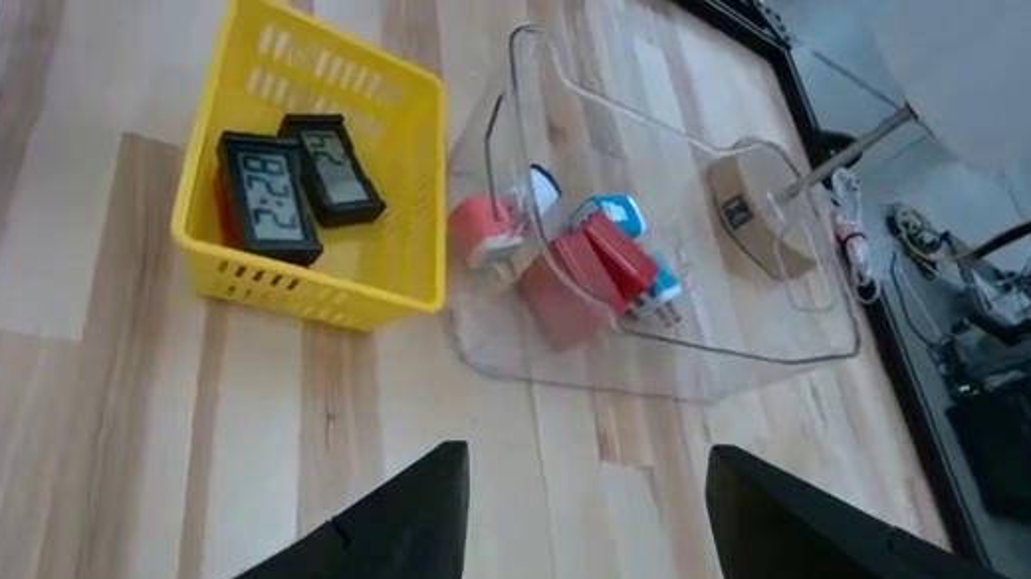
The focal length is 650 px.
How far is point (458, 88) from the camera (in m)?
0.460
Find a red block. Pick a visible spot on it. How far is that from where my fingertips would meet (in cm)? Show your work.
Where the fingertips would meet: pixel (592, 470), depth ≈ 10.9 cm
Red block: pixel (572, 318), depth ≈ 36.8 cm
Forward = object depth - fingertip depth = 36.8 - 10.9 = 25.9 cm
Right of the fingertips ≈ 1.3 cm
Down from the fingertips ≈ -4.3 cm
Distance = √(forward² + right² + down²) = √(25.9² + 1.3² + (-4.3)²) = 26.3 cm
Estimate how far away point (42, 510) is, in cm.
23.1
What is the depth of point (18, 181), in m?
0.269
